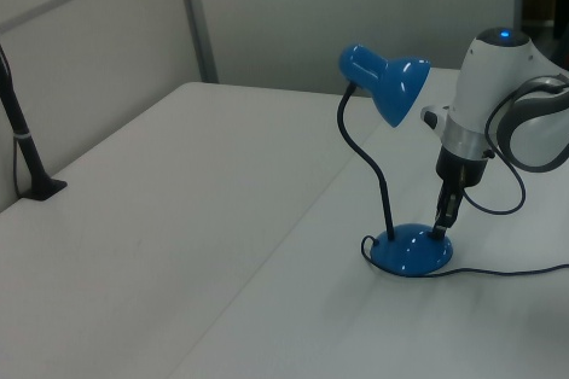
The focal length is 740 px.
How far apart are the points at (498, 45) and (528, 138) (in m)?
0.139
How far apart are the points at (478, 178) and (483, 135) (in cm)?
8.6
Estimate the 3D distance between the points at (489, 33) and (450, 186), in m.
0.234
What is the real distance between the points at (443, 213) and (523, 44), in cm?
27.6
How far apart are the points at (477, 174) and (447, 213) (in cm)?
7.4
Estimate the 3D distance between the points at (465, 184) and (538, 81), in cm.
19.3
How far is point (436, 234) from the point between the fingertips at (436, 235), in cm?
1.8
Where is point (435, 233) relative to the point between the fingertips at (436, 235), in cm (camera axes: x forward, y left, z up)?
-2.1, 0.4, 0.3
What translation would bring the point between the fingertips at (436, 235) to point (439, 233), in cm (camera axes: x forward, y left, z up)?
-2.2, -0.2, 0.3
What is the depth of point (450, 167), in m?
1.105
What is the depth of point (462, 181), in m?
1.114
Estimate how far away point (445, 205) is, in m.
1.156
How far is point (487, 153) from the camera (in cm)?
108.1
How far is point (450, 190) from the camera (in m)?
1.127
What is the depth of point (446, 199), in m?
1.135
